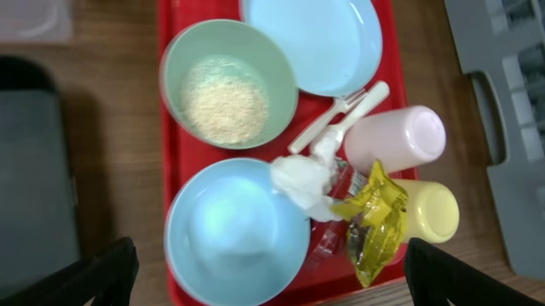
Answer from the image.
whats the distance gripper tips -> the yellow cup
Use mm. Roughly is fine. 217
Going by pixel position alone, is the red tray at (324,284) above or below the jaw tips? below
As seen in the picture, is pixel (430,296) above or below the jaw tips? below
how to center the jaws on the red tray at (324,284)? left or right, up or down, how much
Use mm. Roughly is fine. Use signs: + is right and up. 56, -183
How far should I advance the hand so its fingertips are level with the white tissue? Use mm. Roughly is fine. 131
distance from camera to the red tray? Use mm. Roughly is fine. 295
